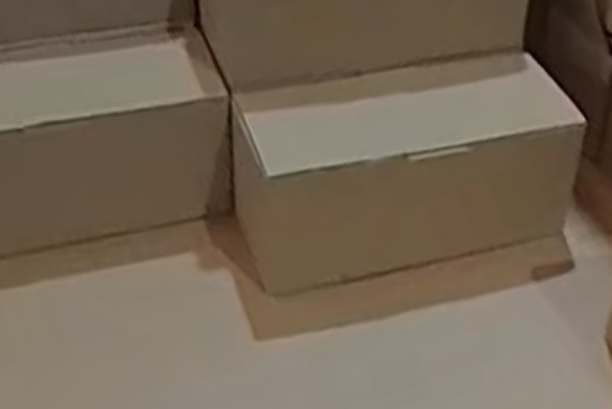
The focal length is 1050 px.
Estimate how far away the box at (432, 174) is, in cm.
70.7
